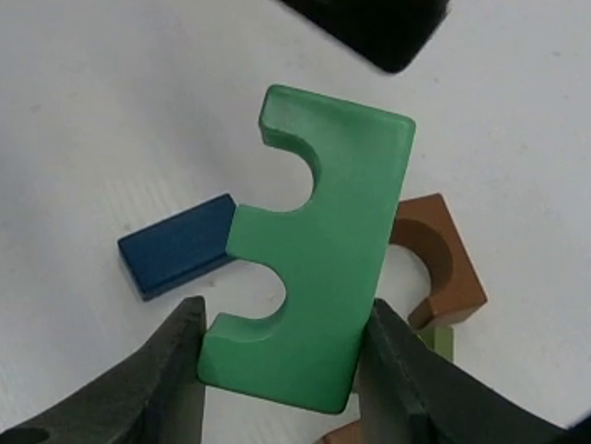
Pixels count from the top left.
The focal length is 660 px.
Find the distance between the surface at (481,226) and the brown arch seen at (438,266). Use a full sentence.
Answer: The vector from the surface at (481,226) to the brown arch seen at (438,266) has a length of 4.5 cm.
For this image, determine the depth of the surface at (207,149). Use a full sentence.
Answer: The surface at (207,149) appears at a camera distance of 34.7 cm.
nearer the camera? the surface at (9,334) or the surface at (242,60)
Use a full sentence.
Answer: Of the surface at (9,334) and the surface at (242,60), nearest the camera position is the surface at (9,334).
